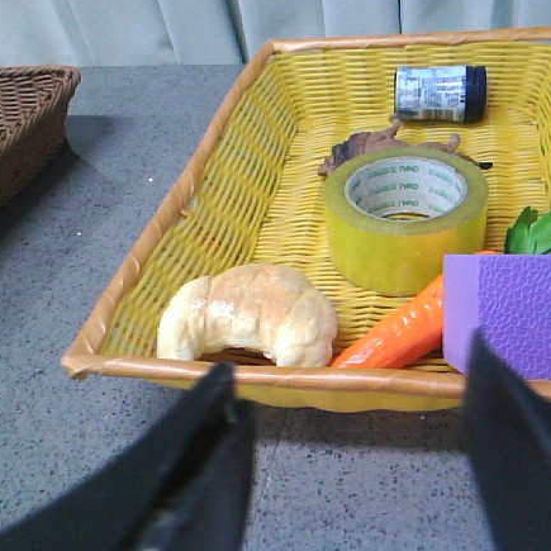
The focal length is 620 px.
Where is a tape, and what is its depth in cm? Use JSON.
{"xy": [405, 208], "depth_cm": 47.2}
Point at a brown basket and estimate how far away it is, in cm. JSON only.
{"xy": [4, 114], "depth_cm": 64.1}
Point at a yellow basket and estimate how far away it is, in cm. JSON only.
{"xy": [246, 203], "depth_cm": 48.0}
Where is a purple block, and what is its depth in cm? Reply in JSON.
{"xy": [536, 304], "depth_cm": 29.0}
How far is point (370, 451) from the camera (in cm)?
32.0
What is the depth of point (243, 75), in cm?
54.1
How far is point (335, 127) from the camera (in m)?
0.584
